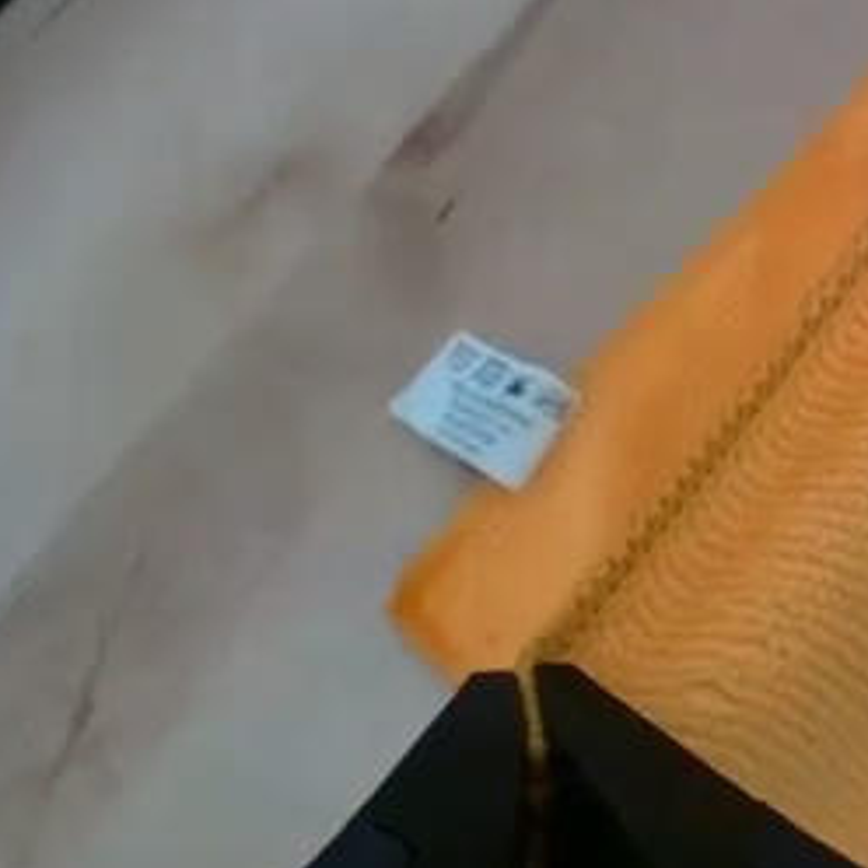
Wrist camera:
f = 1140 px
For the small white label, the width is 2.7 cm.
